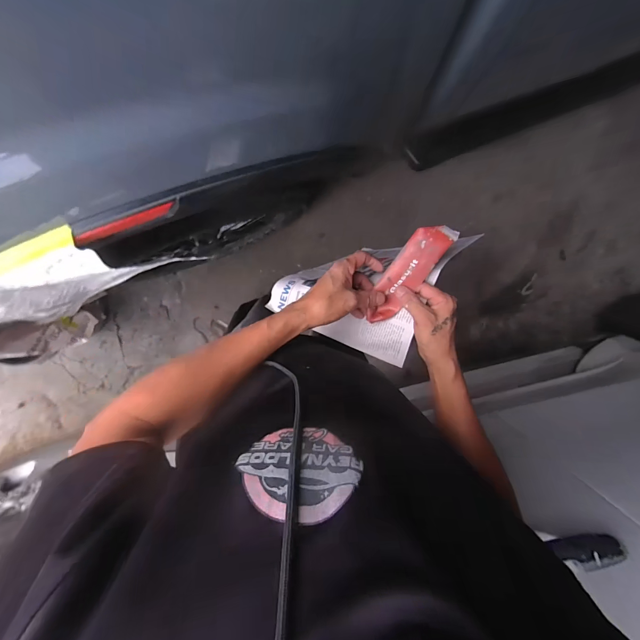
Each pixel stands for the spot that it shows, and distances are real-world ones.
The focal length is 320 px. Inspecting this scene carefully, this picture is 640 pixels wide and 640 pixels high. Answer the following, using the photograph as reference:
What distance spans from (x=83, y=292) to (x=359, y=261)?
1.772 feet

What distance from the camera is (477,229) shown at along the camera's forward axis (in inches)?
56.62

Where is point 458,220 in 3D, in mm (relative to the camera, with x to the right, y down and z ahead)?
(623, -448, 1435)

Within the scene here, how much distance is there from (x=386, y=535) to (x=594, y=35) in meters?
1.248

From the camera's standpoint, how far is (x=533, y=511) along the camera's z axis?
34.90 inches

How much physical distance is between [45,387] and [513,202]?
2187 mm

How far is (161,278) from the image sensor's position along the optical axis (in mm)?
1288

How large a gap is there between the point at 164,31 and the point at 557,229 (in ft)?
5.333

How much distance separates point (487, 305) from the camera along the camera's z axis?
5.034 feet

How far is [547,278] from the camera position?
58.61 inches

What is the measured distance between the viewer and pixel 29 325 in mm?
649

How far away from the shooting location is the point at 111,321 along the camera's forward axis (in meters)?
1.304

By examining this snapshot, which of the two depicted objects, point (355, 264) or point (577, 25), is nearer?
point (355, 264)

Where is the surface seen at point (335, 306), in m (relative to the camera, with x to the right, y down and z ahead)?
(0.021, -0.018, 0.429)

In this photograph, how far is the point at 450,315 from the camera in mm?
447

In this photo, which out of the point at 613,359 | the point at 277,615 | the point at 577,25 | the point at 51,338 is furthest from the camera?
the point at 613,359

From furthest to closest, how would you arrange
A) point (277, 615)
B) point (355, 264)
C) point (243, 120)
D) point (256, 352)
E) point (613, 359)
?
1. point (613, 359)
2. point (243, 120)
3. point (355, 264)
4. point (256, 352)
5. point (277, 615)

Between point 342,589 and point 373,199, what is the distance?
4.407 feet

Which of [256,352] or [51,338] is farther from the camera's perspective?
[51,338]

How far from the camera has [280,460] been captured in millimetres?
222

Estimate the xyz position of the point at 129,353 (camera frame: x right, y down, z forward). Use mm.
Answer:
(-812, 144, 1353)

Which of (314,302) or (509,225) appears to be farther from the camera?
(509,225)

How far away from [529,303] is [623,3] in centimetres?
106.5
